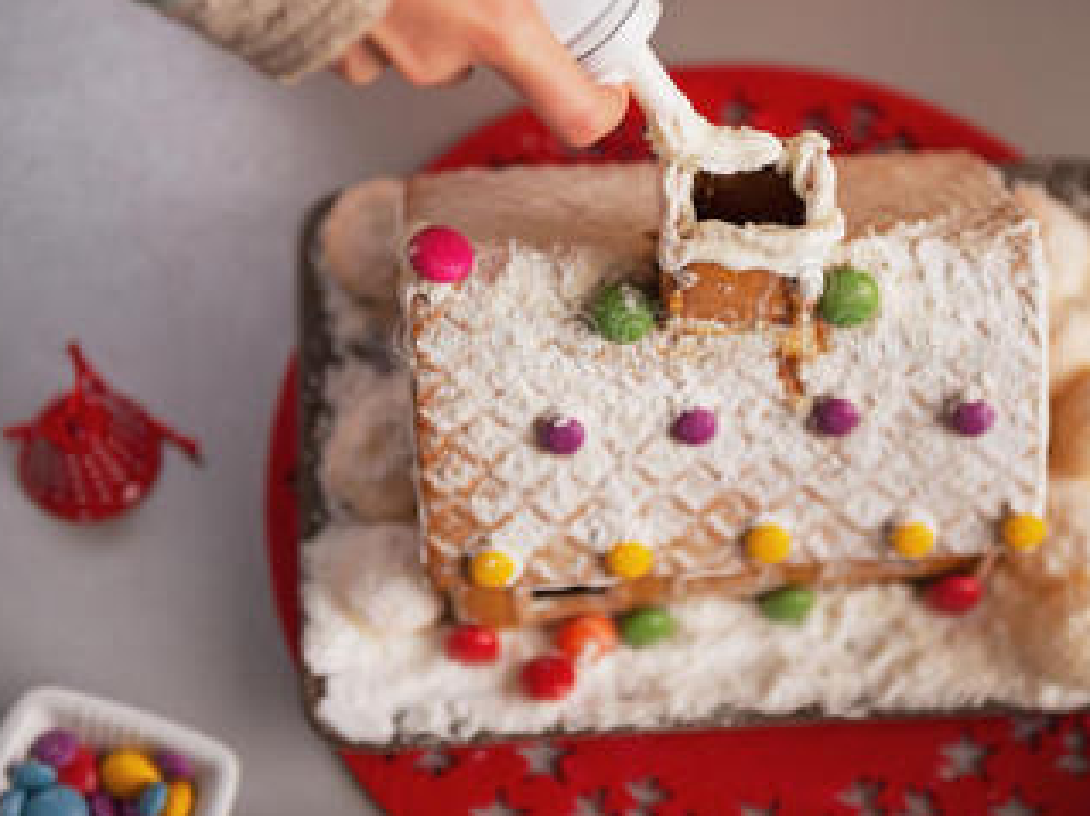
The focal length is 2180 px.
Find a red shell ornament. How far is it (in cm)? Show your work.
Pixel: (90, 448)
Edge pixels: (18, 466), (189, 438)
Apparent span = sqrt((189 - 18)^2 + (466 - 438)^2) = 173 px
Actual span ≈ 5.5 cm
Depth = focal length * actual span / apparent span = 2180 * 5.5 / 173 = 69.3 cm
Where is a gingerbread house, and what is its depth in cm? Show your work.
Pixel: (719, 373)
Edge pixels: (418, 401), (1040, 346)
Apparent span = sqrt((1040 - 418)^2 + (401 - 346)^2) = 624 px
Actual span ≈ 17.4 cm
Depth = focal length * actual span / apparent span = 2180 * 17.4 / 624 = 60.8 cm
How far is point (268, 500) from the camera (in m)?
0.705
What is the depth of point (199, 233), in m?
0.736
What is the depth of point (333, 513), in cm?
67.7
